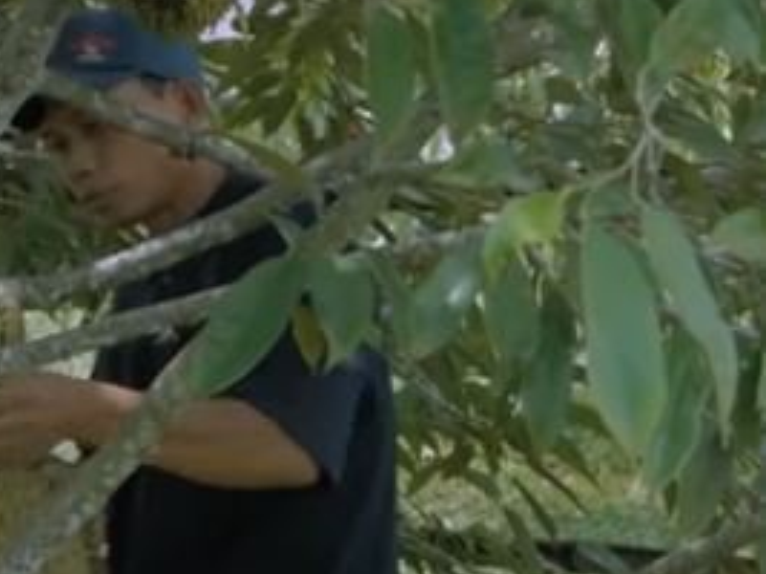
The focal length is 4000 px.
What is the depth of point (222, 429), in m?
4.096
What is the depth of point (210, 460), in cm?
410.3
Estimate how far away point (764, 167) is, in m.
3.438
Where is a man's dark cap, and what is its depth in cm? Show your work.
Pixel: (110, 58)
Opposite edges: (12, 116), (185, 41)
Span in pixels = sqrt((185 - 12)**2 + (116 - 41)**2) = 189 px
Physical span ~ 20.4 cm
Depth = focal length * physical span / span in pixels = 4000 * 20.4 / 189 = 431.7 cm
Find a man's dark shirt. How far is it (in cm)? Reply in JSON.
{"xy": [256, 572], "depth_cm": 442.6}
